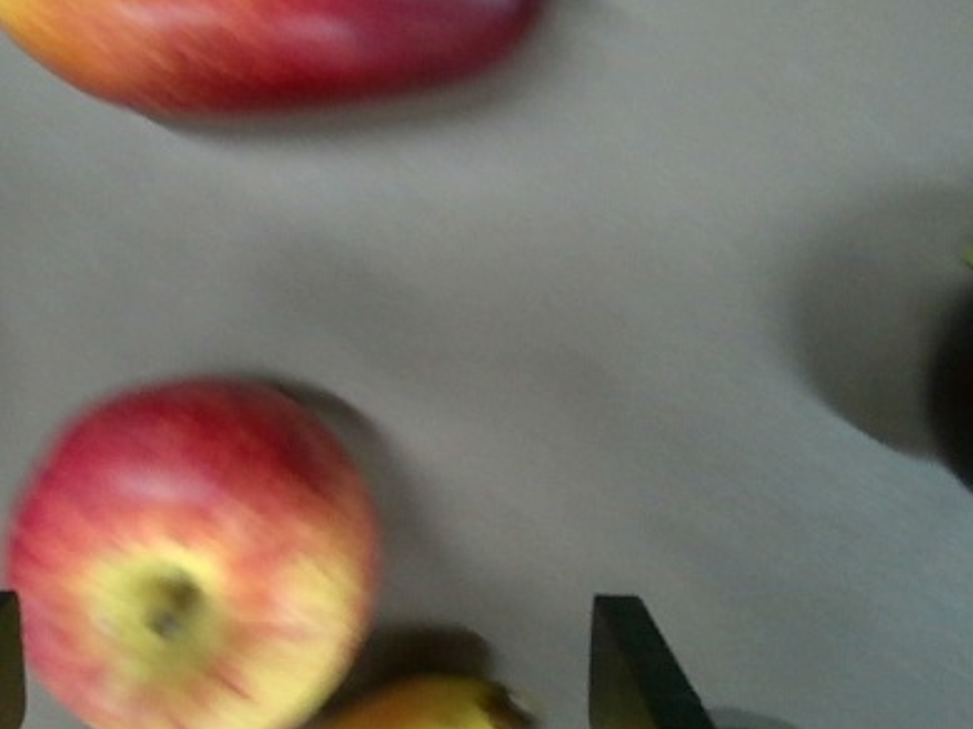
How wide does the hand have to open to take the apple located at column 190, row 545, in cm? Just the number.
7.0
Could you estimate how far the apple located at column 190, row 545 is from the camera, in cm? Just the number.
17.2
